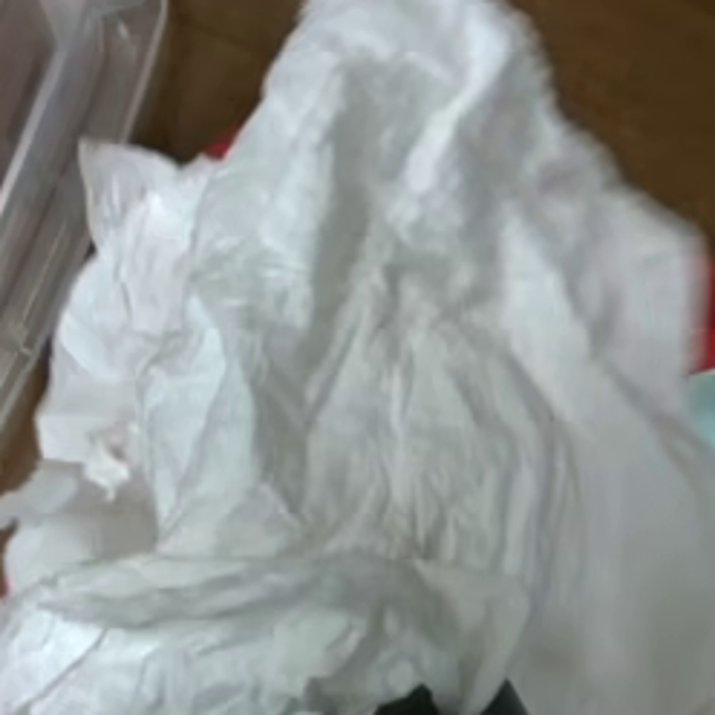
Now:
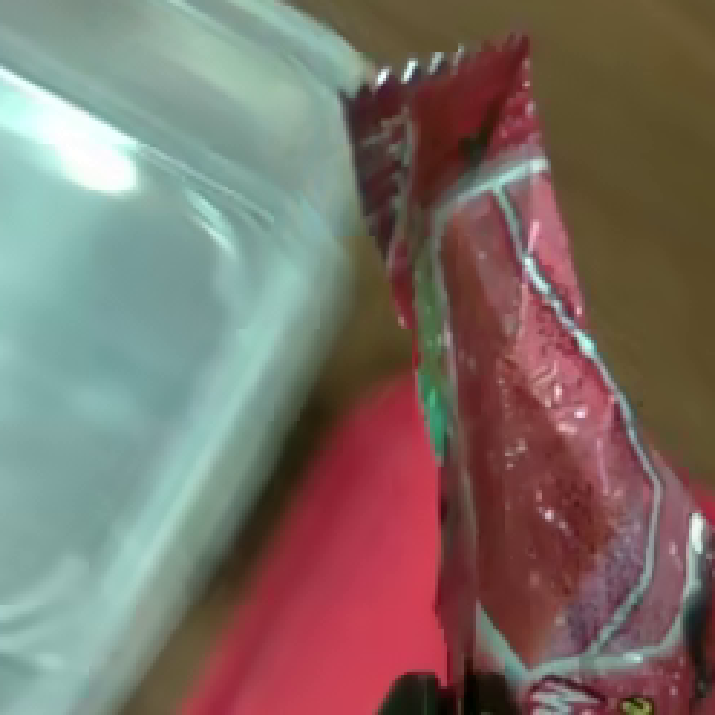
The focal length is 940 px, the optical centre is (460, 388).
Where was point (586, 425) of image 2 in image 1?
moved
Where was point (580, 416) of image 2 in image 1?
moved
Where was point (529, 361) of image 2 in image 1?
moved
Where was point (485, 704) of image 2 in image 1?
on the gripper
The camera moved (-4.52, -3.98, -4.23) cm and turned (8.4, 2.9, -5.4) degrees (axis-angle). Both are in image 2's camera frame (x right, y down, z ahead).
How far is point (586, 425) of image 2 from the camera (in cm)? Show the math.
Match in image 1: it moved, so can't triangulate
Depth by eye ≈ 9.5 cm
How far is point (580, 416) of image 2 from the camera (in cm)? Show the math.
Match in image 1: it moved, so can't triangulate
Depth by eye ≈ 9.5 cm
